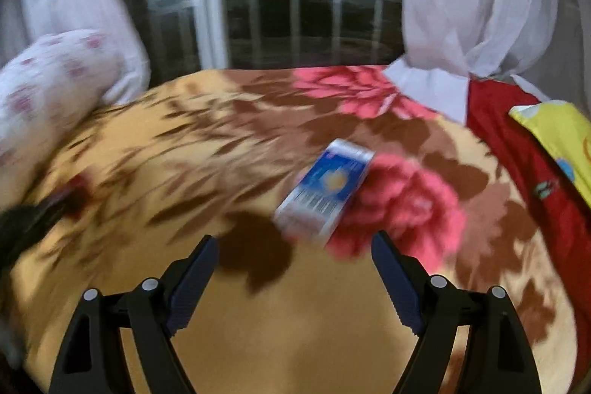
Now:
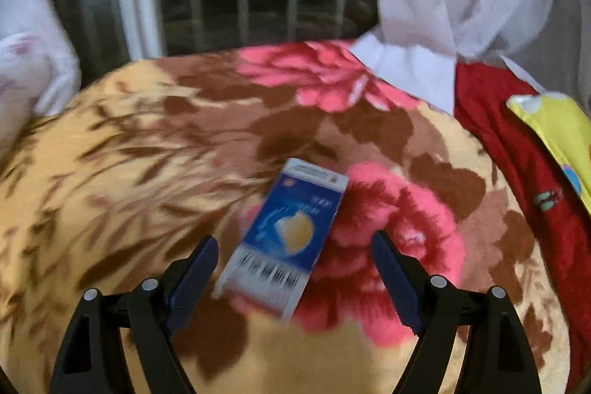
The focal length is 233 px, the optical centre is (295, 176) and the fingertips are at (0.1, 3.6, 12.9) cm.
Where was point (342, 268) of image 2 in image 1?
[366, 218]
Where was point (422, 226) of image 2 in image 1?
[429, 198]
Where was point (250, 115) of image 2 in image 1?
[302, 117]
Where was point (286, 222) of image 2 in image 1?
[329, 176]
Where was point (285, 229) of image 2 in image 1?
[327, 179]
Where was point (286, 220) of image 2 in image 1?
[328, 175]
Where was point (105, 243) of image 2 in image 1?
[180, 193]
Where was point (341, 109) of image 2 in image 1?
[372, 117]
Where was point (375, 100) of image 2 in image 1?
[400, 111]
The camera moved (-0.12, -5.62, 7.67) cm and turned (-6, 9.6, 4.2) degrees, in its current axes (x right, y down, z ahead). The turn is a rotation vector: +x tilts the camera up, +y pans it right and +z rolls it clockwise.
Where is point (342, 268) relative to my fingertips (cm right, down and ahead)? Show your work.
In image 1: (366, 218)
Lens distortion: small
With the camera's turn undone = (366, 218) rotated by (6, -9.6, -4.2) degrees = (326, 188)
Parallax in y = 188 - 268 = -80 px
Pixels from centre = 188 - 176 = 12 px
Depth = (focal length * move down - pixels from centre * move ahead) / parallax = (233 * (-5.62) - 12 * 7.67) / (-80) = (-1309.46 - 92.04) / (-80) = -1401.5 / (-80) = 17.5 cm
Right of the camera ~ 3.8 cm
Down from the camera ~ 7.4 cm
From the fingertips = (right, down, depth) - fingertips = (3.8, 7.4, 17.5) - (0.1, 3.6, 12.9) = (3.7, 3.8, 4.6) cm
Would the fingertips close on that exact spot? no
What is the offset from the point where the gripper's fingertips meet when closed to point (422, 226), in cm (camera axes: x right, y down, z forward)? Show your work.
In image 1: (429, 198)
Lens distortion: too large to triangulate
Estimated depth ~ 18.9 cm
Right of the camera ~ 11.7 cm
Down from the camera ~ 4.7 cm
From the fingertips = (right, down, depth) - fingertips = (11.7, 4.7, 18.9) - (0.1, 3.6, 12.9) = (11.6, 1.1, 6.0) cm
Would the fingertips close on that exact spot? no
